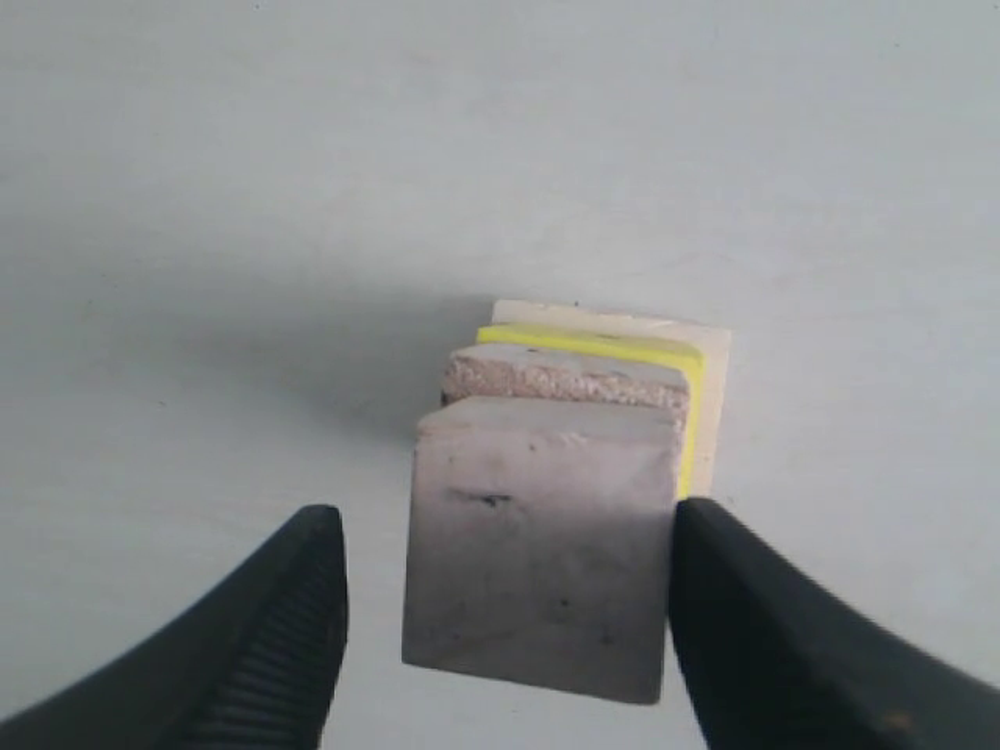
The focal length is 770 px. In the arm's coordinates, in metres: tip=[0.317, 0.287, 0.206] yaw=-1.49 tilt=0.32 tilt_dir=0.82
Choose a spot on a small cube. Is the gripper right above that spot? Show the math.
Small cube: pixel (542, 500)
Going straight down, the gripper lands at: (507, 561)
Error right in the picture ≈ 0.005 m
Error up in the picture ≈ 0.013 m
Picture right, in the arm's axes = (cos(yaw), sin(yaw)) = (cos(-1.49), sin(-1.49)) = (0.081, -0.997)
Picture up, in the arm's axes = (-sin(yaw), cos(yaw)) = (0.997, 0.081)
Move = error right × picture right + error up × picture up = 0.005 × (0.081, -0.997) + 0.013 × (0.997, 0.081) = (0.013, -0.004) m
Target = tip + move = (0.317, 0.287) + (0.013, -0.004) = (0.330, 0.283) m
Length of the move = √(0.013² + (-0.004)²) = 0.014 m
Lined up (within 0.02 m)? 0.014 < 0.02, so yes
